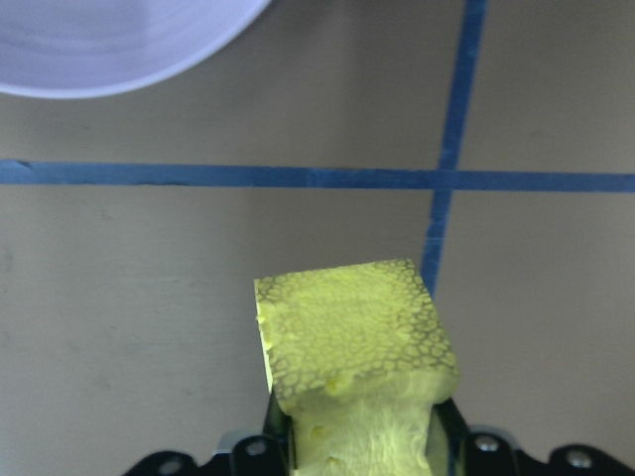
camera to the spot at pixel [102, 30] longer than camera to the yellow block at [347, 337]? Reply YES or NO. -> YES
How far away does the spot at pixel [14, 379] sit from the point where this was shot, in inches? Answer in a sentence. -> The spot at pixel [14, 379] is at a depth of 9.3 inches.
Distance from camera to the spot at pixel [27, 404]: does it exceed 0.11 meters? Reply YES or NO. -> YES
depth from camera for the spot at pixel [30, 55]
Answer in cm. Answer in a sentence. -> The camera is separated from the spot at pixel [30, 55] by 16.9 centimeters.
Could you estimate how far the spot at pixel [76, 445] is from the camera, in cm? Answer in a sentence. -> The spot at pixel [76, 445] is at a depth of 25.6 centimeters.
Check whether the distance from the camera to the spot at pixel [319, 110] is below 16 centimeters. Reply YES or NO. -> NO
